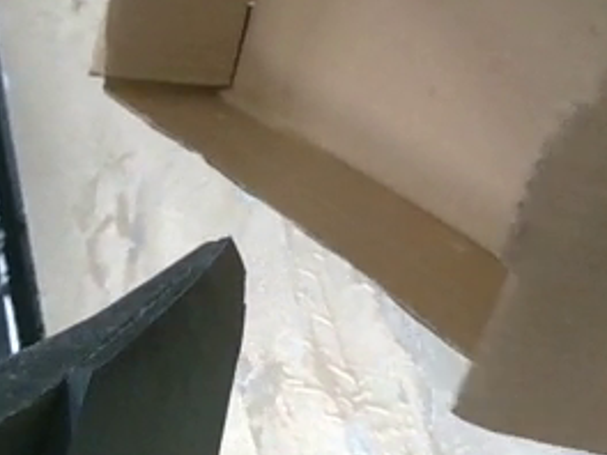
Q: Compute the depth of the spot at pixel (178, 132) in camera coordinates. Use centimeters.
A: It's 26.2 centimeters away.
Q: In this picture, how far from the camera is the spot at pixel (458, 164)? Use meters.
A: Maybe 0.252 meters.
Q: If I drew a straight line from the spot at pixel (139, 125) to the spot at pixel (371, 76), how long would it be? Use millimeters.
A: Looks like 143 millimeters.
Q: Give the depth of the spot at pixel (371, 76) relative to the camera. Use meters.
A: 0.271 meters.
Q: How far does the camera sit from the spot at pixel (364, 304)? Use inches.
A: The depth is 11.3 inches.
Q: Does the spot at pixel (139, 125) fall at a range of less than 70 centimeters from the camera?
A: Yes.
